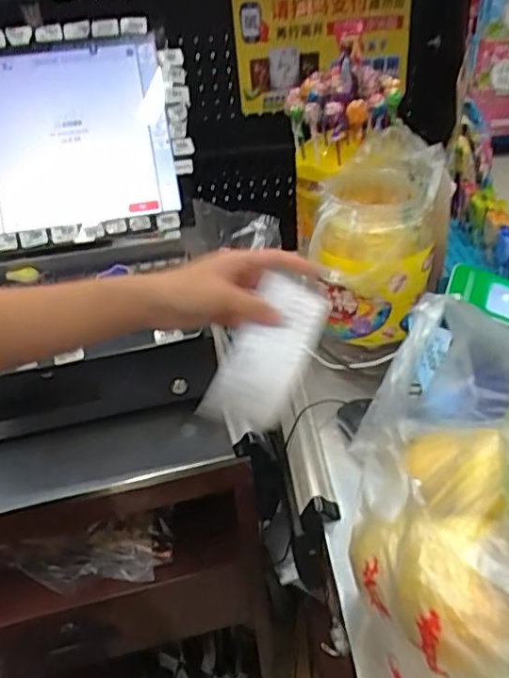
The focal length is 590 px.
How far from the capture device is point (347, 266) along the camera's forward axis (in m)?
0.706

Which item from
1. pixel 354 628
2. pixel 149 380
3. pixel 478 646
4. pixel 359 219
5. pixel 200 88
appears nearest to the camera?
pixel 478 646

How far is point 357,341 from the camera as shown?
77.4 cm

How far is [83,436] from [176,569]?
22.7 centimetres

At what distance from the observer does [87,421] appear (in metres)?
0.759

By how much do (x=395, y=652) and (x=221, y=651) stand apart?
34.71 inches

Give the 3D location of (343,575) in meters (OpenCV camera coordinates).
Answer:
(0.088, 0.234, 0.579)

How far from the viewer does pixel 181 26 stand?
1106 millimetres

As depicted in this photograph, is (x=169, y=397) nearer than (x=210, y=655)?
Yes

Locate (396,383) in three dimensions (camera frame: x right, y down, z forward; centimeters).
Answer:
(10.3, 3.2, 42.9)

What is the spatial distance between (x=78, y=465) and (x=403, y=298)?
0.437 metres

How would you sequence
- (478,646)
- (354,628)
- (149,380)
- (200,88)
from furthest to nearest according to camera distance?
(200,88) > (149,380) > (354,628) > (478,646)

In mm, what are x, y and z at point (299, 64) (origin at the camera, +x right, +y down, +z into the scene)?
(86, -522, 1137)

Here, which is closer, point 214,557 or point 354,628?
point 354,628

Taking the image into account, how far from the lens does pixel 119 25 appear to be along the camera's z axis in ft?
2.597

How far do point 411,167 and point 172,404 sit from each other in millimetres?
427

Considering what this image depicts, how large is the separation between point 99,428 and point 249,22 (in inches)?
32.02

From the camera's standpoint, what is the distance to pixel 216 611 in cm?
89.9

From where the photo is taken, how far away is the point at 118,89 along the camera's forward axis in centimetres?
81.4

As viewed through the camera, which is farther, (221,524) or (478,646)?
(221,524)

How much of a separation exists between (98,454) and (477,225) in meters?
0.644

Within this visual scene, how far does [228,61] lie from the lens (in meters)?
1.141

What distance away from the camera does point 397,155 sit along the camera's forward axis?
0.771 metres
